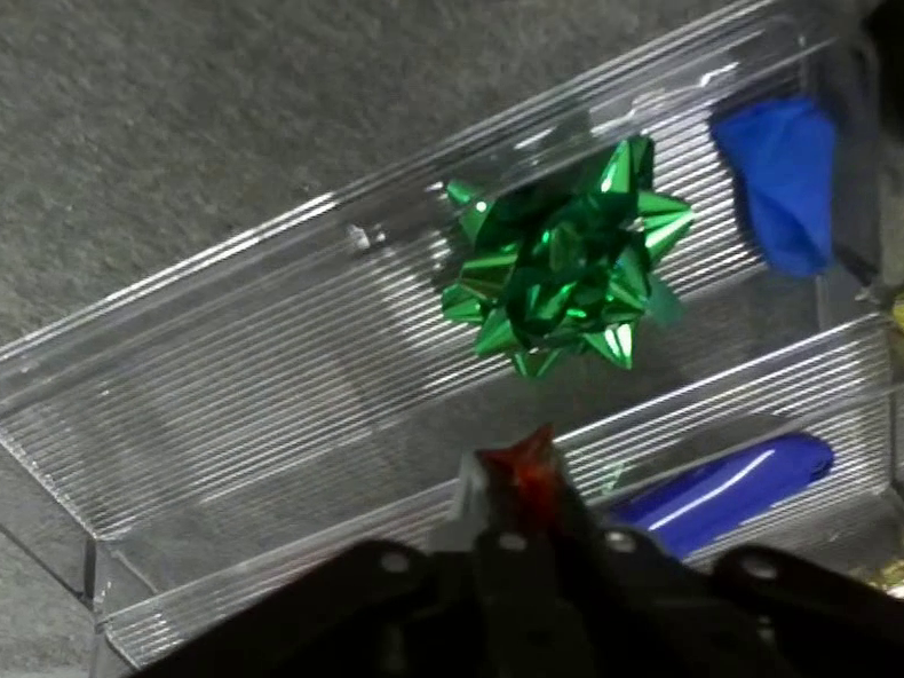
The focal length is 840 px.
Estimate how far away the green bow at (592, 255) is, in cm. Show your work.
Real span ≈ 5.8 cm
Edge pixels: (458, 267), (673, 248)
Span in the image = √((673 − 458)² + (267 − 248)²) = 216 px
Distance from the camera = focal length × real span ÷ span in the image = 840 × 5.8 ÷ 216 = 22.6 cm
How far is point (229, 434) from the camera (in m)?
0.27
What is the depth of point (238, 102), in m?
0.21
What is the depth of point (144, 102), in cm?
20.6
